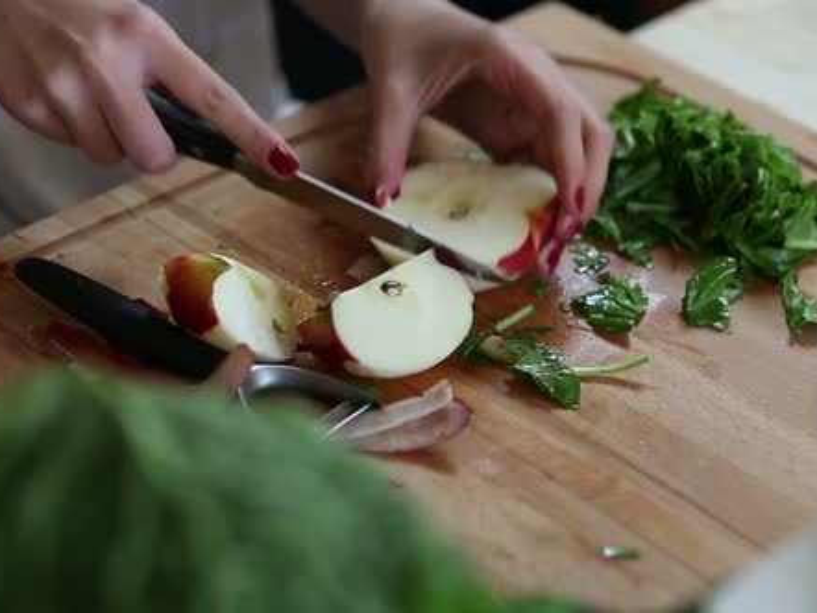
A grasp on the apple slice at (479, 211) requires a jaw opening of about 2.7 inches.
